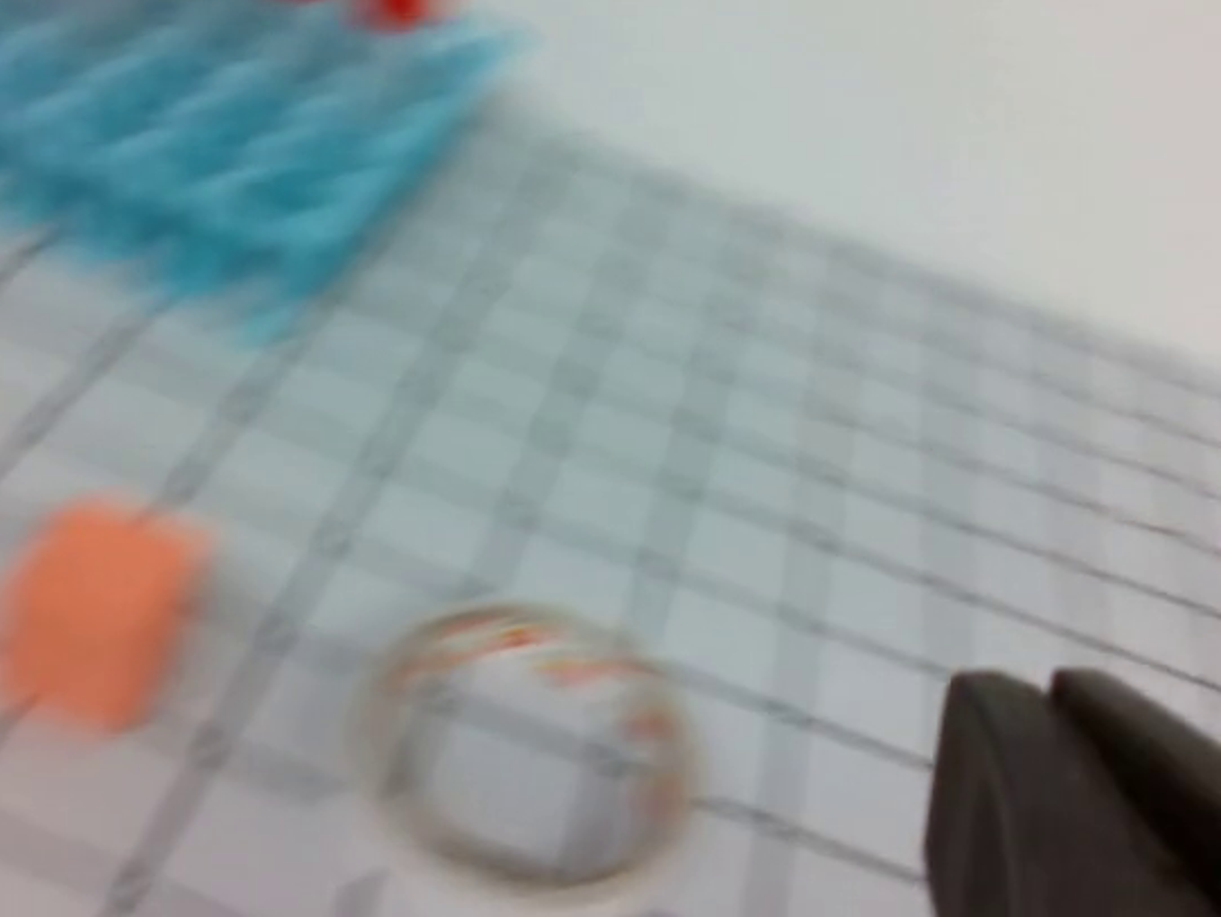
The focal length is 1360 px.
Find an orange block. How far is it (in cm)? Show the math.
Location: (91, 607)
Opposite edges: (58, 709), (125, 508)
Size in pixels = √((125 - 58)² + (709 - 508)²) = 212 px
Physical size ≈ 5.2 cm
Distance from the camera = focal length × physical size / size in pixels = 1360 × 5.2 / 212 = 33.4 cm
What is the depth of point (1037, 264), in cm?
65.8
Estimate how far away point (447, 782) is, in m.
0.359
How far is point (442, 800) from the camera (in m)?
0.354
